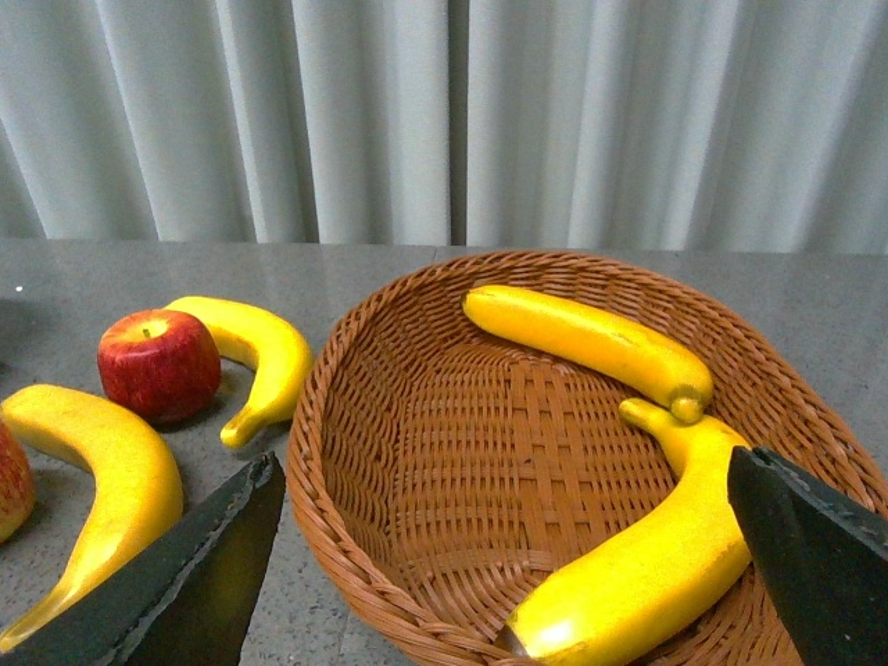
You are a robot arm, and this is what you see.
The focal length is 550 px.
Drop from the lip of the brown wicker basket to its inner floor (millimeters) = 59
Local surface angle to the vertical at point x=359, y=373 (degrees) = 23
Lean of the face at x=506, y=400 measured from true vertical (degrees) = 88
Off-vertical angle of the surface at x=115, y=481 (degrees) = 81
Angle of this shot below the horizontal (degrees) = 29
